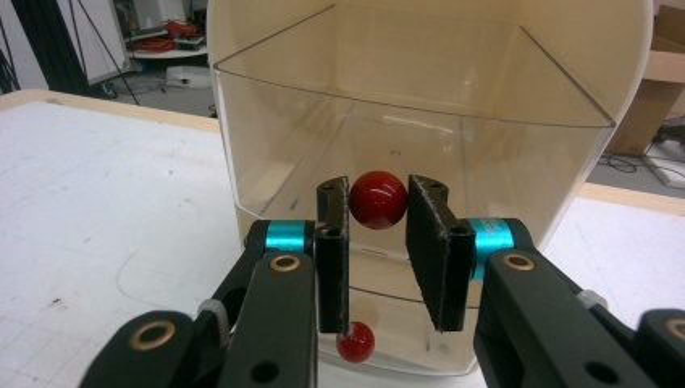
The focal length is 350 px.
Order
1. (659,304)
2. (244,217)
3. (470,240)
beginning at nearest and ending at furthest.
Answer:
(470,240)
(244,217)
(659,304)

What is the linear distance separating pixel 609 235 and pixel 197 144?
42.0 centimetres

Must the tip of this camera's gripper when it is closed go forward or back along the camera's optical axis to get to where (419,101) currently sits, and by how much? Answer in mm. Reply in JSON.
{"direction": "forward", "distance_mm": 164}

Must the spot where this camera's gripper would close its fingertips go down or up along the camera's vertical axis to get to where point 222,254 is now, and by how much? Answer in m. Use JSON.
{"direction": "down", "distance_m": 0.039}

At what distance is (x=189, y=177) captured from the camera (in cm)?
34.4

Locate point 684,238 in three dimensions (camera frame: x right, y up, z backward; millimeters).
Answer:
(306, -40, -312)

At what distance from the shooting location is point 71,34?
1107 mm

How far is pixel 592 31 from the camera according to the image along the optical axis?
0.123m

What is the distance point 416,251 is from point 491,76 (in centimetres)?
20.8

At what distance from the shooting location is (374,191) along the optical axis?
0.343 ft

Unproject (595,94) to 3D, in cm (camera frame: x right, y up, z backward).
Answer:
(8.4, 3.3, -11.5)

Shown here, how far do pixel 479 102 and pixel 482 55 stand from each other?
0.033 metres

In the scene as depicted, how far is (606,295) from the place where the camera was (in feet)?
0.833

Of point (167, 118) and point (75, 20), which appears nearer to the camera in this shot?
point (167, 118)

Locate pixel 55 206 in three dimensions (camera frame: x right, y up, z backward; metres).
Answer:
(-0.244, -0.011, -0.297)

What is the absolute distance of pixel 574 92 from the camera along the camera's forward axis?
13.0 cm

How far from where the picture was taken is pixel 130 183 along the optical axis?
0.330 metres

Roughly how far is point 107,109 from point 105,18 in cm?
182.2

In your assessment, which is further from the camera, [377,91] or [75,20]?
[75,20]

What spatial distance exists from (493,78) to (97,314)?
0.309 metres

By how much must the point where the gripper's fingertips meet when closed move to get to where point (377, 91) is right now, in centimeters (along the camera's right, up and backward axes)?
(1.9, 8.8, -16.8)

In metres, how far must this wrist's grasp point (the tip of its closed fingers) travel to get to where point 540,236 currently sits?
0.052

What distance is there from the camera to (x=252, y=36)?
0.144 m

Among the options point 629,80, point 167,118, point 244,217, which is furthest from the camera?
point 167,118

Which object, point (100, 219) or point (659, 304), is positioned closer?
point (659, 304)

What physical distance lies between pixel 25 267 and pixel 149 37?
8.962 ft

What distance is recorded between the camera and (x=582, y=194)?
1.202ft
